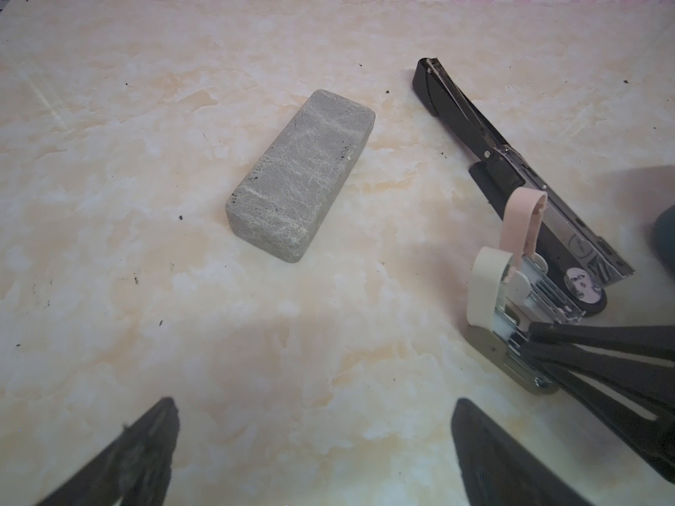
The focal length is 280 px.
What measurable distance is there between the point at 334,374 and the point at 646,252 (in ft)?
0.995

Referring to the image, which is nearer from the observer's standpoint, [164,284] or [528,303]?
[164,284]

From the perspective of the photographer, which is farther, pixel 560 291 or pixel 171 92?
pixel 171 92

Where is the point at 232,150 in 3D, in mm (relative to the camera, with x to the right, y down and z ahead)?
(-106, -95, 273)

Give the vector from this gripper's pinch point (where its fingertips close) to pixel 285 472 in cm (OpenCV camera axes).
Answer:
(-2.1, 7.1, 7.2)

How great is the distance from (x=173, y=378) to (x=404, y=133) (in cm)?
30.1

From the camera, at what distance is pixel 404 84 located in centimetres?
35.6

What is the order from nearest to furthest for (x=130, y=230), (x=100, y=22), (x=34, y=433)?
(x=34, y=433), (x=130, y=230), (x=100, y=22)

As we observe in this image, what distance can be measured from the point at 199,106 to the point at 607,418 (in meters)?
0.393

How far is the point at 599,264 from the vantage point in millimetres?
229

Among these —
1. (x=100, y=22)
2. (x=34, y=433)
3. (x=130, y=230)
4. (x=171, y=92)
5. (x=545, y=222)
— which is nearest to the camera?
(x=34, y=433)

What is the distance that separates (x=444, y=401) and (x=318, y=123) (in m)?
0.228

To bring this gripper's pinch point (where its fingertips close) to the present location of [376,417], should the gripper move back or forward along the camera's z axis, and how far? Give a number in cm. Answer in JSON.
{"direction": "forward", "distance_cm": 9.3}

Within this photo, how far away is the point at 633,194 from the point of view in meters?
0.316

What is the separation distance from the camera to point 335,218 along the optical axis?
0.827 ft

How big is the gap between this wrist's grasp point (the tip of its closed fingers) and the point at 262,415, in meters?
0.102

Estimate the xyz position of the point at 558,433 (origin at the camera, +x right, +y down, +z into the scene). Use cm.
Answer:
(14.3, 11.0, 20.0)

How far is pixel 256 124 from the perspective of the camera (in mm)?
294

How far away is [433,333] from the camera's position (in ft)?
0.716

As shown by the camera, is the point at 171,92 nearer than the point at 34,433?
No

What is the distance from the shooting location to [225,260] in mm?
220

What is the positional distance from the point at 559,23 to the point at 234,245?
1.957ft

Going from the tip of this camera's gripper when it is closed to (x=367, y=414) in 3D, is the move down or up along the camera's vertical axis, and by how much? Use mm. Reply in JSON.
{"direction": "down", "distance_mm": 47}

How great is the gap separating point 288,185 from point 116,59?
298mm

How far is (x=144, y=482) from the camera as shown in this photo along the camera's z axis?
0.244ft

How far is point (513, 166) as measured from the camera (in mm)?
269

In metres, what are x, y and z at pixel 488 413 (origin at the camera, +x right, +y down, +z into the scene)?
(0.099, 0.100, 0.199)
